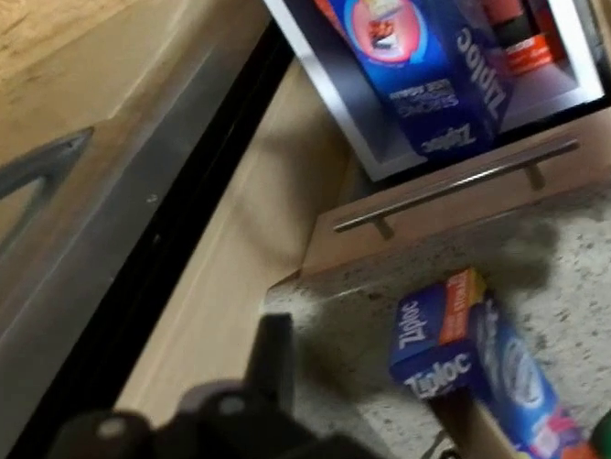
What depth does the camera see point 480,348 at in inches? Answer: roughly 15.7 inches
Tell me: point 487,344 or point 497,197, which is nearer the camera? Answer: point 487,344
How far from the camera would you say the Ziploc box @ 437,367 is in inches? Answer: roughly 15.7 inches
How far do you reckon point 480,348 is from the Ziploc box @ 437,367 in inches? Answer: roughly 1.1 inches
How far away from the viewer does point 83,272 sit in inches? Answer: roughly 18.0 inches
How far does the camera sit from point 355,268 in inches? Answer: roughly 19.5 inches
